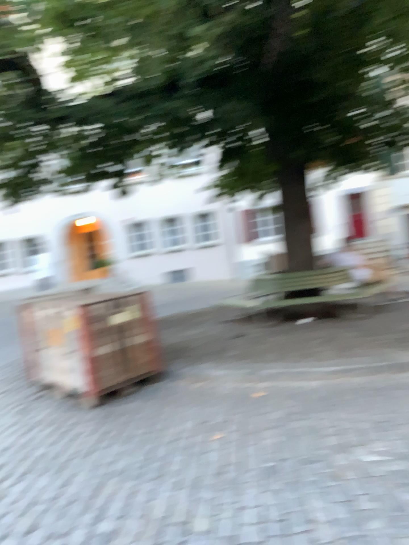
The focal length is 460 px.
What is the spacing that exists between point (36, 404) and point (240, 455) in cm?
240

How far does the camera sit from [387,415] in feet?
10.4

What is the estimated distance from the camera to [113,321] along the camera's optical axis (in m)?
4.34

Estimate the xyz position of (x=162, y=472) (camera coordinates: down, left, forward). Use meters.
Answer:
(1.24, 0.25, 2.77)

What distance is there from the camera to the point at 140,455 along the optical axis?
3.04 metres

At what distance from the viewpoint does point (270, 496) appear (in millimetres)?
2365

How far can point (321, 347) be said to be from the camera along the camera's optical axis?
4926 mm

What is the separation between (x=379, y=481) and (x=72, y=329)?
2.87 m

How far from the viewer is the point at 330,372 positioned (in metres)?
4.15

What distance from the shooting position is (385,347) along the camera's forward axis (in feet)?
15.2

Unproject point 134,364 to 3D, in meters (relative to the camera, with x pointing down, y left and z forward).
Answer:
(0.93, 0.66, 4.36)

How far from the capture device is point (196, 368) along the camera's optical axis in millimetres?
4797

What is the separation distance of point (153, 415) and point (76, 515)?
1.36 m

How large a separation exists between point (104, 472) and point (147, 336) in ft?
5.54

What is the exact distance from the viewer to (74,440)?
343 cm

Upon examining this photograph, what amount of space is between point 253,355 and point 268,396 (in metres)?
1.14

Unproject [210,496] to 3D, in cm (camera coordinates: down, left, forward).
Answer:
(122, -4, 243)
